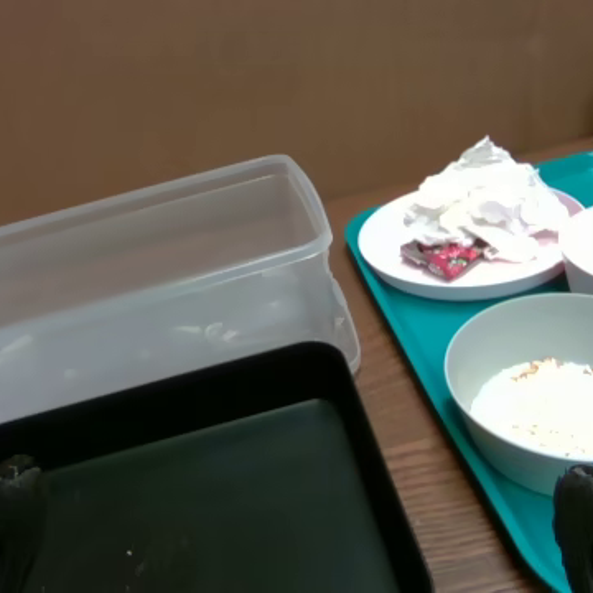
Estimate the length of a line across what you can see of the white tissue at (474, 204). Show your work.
True size ≈ 10.2 cm
Edge pixels: (431, 177), (538, 245)
Size in pixels = √((538 − 431)² + (245 − 177)²) = 127 px
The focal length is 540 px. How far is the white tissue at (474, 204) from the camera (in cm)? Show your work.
Depth = focal length × true size / size in pixels = 540 × 10.2 / 127 = 43.4 cm
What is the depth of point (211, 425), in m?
0.34
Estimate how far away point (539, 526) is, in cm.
24.4
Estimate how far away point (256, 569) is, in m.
0.26
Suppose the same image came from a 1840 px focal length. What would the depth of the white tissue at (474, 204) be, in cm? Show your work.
Depth = focal length × true size / size in pixels = 1840 × 10.2 / 127 = 147.8 cm
